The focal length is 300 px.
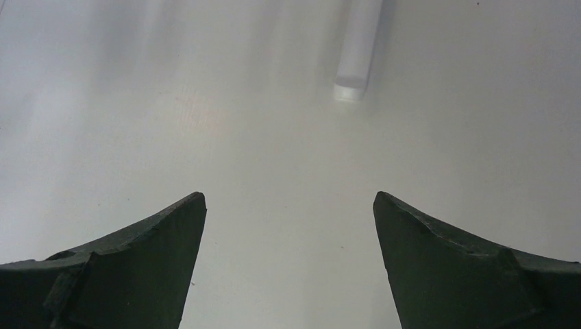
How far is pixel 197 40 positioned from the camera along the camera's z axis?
1.129ft

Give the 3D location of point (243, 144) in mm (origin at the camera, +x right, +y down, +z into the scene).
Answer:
(-52, -21, 312)

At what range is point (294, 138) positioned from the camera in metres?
0.30

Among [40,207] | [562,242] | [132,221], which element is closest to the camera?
[562,242]

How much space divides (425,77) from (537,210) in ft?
0.51

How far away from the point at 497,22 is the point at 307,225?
27.3cm

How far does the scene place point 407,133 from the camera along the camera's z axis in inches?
11.22

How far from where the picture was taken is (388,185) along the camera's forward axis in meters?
0.28

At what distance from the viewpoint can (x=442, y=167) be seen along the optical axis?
10.80 inches

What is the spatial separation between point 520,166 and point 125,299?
0.31 metres

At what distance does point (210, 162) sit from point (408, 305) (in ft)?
0.82

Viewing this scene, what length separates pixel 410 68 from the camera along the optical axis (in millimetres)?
295

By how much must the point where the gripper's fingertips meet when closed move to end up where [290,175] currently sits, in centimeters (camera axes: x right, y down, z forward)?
(-0.1, -0.6, 14.9)

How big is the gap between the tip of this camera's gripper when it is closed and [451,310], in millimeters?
87

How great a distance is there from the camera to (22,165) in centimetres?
35.8

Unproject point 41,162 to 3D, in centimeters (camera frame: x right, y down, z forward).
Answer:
(-30.5, -0.3, 35.4)

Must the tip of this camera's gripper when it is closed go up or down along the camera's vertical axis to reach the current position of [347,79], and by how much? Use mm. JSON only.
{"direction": "up", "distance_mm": 98}

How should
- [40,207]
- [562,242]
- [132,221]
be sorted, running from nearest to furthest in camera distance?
1. [562,242]
2. [132,221]
3. [40,207]

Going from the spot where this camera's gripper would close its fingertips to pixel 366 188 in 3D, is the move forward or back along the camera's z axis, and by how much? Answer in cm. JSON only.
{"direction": "forward", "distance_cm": 13.4}

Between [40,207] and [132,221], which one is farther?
[40,207]

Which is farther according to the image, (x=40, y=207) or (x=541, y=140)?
(x=40, y=207)

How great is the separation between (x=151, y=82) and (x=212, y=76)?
77mm

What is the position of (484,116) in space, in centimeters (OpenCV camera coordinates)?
(18.0, -4.6, 27.5)

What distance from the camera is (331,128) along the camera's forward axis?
29.9 cm

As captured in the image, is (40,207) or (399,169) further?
(40,207)

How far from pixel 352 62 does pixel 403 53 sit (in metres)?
0.06

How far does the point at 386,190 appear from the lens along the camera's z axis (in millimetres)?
279
